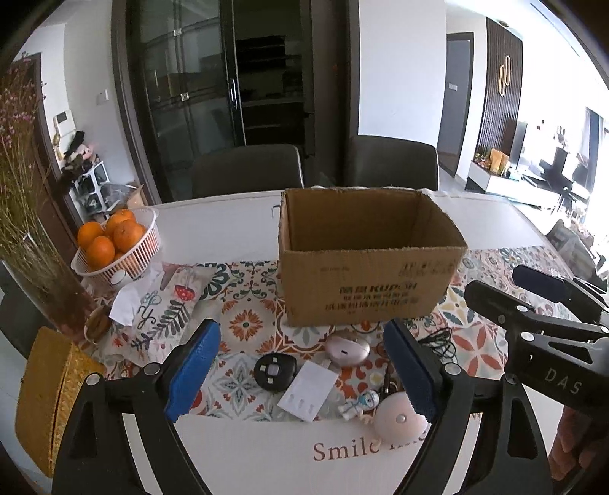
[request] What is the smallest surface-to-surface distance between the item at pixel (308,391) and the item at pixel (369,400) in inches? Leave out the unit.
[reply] 0.8
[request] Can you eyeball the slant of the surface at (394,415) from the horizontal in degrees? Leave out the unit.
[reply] 16
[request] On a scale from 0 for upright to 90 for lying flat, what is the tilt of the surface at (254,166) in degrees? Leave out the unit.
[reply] 29
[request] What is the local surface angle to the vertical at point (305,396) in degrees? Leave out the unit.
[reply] 88
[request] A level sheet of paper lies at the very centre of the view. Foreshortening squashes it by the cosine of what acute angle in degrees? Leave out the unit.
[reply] 49
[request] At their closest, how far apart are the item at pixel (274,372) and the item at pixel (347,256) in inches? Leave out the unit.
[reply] 1.8
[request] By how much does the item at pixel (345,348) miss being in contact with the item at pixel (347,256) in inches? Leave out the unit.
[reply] 0.6
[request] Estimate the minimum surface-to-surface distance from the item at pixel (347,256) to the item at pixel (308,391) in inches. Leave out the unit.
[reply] 2.2
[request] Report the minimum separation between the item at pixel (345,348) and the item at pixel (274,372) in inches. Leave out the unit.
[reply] 1.7
